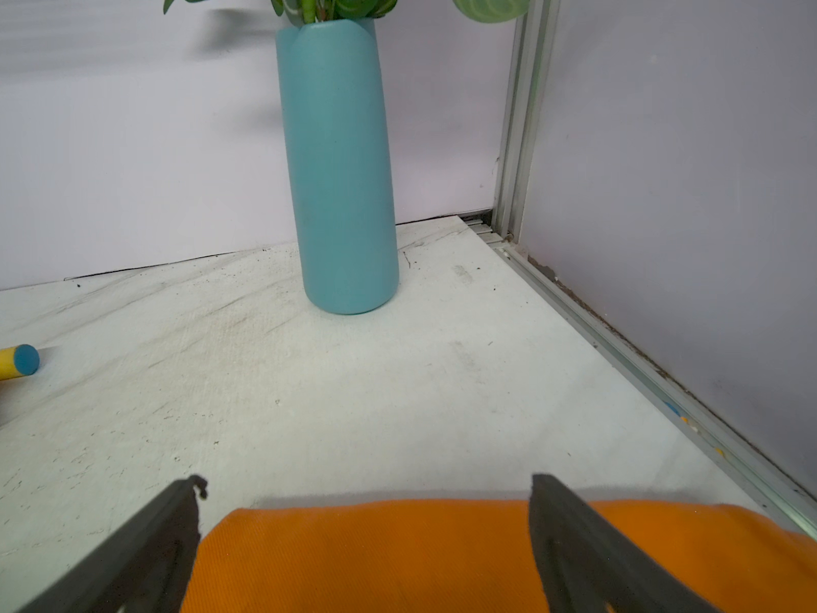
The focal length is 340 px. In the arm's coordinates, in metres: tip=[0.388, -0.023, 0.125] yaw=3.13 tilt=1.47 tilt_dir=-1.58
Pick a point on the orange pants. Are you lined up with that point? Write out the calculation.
Orange pants: pixel (379, 551)
Going straight down, the gripper lands: below the image
Error right in the image ≈ 0.002 m
Error up in the image ≈ 0.022 m
Image right, in the arm's axes = (cos(yaw), sin(yaw)) = (cos(3.13), sin(3.13)) = (-1.000, 0.012)
Image up, in the arm's axes = (-sin(yaw), cos(yaw)) = (-0.012, -1.000)
Move = error right × image right + error up × image up = 0.002 × (-1.000, 0.012) + 0.022 × (-0.012, -1.000) = (-0.002, -0.022) m
Goal = tip + move = (0.388, -0.023) + (-0.002, -0.022) = (0.386, -0.045) m
Distance to move = √((-0.002)² + (-0.022)²) = 0.022 m
Lined up (within 0.02 m)? 0.022 ≥ 0.02, so no
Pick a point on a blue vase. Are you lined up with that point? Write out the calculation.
Blue vase: pixel (336, 169)
Going straight down, the gripper lands: below the image
Error right in the image ≈ -0.019 m
Error up in the image ≈ 0.239 m
Image right, in the arm's axes = (cos(yaw), sin(yaw)) = (cos(3.13), sin(3.13)) = (-1.000, 0.012)
Image up, in the arm's axes = (-sin(yaw), cos(yaw)) = (-0.012, -1.000)
Move = error right × image right + error up × image up = -0.019 × (-1.000, 0.012) + 0.239 × (-0.012, -1.000) = (0.016, -0.239) m
Goal = tip + move = (0.388, -0.023) + (0.016, -0.239) = (0.404, -0.262) m
Distance to move = √(0.016² + (-0.239)²) = 0.240 m
Lined up (within 0.02 m)? 0.240 ≥ 0.02, so no
